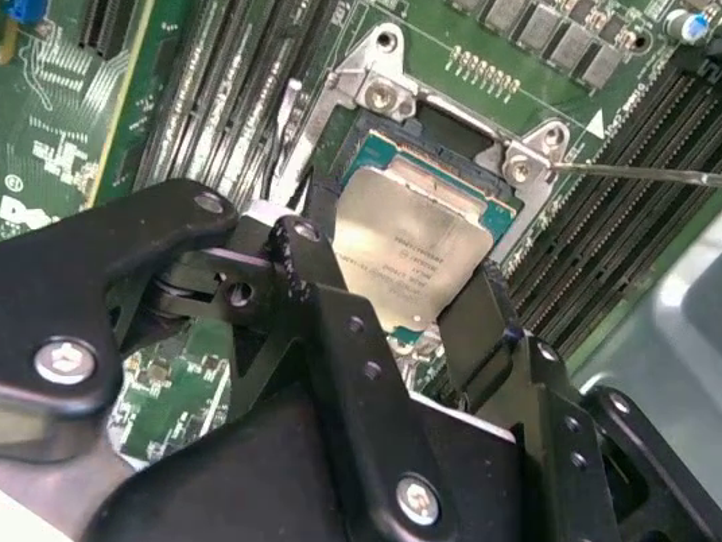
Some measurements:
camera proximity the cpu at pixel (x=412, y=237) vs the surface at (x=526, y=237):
The cpu at pixel (x=412, y=237)
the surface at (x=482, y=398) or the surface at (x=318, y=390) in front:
The surface at (x=318, y=390)
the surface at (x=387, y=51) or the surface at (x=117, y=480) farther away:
The surface at (x=387, y=51)
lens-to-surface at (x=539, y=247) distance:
174mm
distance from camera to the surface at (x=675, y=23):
139mm
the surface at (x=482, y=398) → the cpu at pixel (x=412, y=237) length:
46mm
